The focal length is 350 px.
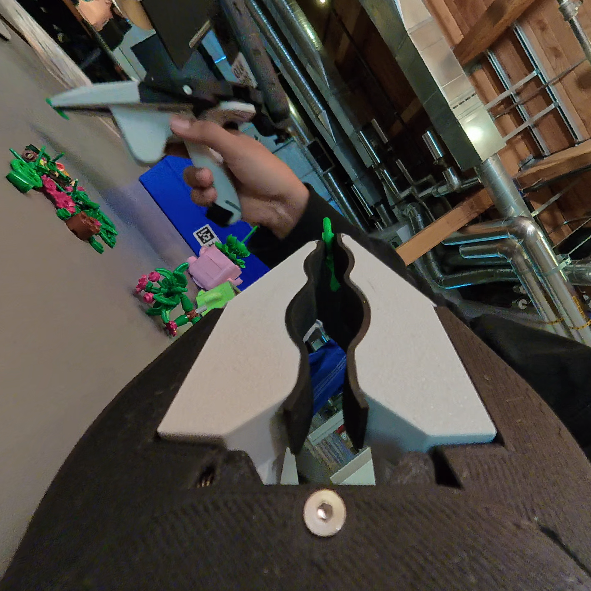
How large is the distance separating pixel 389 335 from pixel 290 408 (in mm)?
31

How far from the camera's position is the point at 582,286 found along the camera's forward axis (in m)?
2.953

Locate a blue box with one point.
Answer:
(179, 191)

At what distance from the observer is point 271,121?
0.338 metres

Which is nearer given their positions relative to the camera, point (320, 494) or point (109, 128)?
point (320, 494)

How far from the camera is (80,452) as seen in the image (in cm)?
6.8

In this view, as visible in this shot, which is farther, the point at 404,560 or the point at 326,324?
the point at 326,324

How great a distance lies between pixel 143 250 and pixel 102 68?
2499mm

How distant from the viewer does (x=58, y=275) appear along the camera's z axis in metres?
0.193

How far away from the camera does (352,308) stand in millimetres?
108

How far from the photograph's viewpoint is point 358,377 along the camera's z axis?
76 millimetres

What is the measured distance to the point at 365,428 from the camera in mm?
73

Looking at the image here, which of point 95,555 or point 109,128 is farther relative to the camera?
point 109,128

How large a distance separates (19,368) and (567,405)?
0.405 m

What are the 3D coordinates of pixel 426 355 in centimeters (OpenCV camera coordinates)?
(3.1, 1.4, 7.9)

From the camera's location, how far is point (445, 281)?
4193 millimetres

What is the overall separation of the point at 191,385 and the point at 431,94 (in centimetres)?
324.6

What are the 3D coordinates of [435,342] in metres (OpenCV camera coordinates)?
(0.035, 0.011, 0.082)
